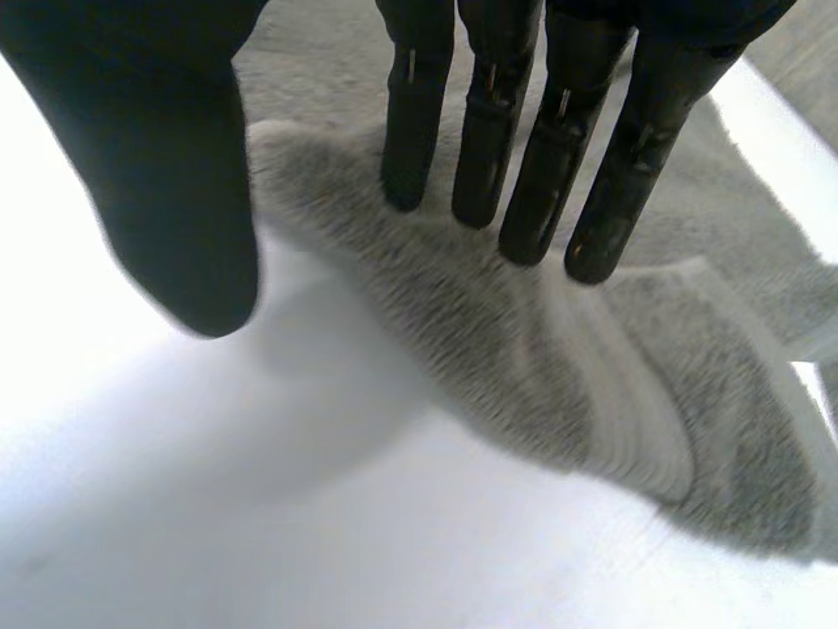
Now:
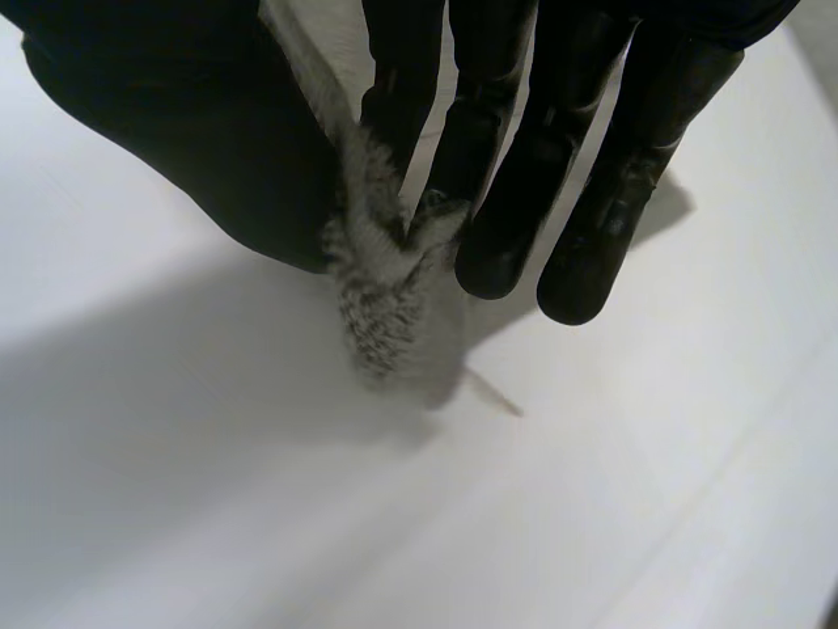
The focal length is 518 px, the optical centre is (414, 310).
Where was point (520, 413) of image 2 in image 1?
out of view
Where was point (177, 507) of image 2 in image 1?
out of view
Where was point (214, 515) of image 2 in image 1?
out of view
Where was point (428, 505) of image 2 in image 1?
out of view
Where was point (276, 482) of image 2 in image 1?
out of view
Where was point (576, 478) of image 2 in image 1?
out of view
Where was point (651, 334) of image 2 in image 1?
out of view
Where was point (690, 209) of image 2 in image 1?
out of view
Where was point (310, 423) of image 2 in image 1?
out of view
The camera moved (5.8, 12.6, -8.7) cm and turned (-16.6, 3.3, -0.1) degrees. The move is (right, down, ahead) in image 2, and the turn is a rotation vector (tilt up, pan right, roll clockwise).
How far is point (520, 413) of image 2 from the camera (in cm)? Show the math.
Match in image 1: out of view, so can't triangulate
Depth ≈ 28.6 cm
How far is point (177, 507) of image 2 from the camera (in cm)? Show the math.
Match in image 1: out of view, so can't triangulate
Depth ≈ 21.7 cm
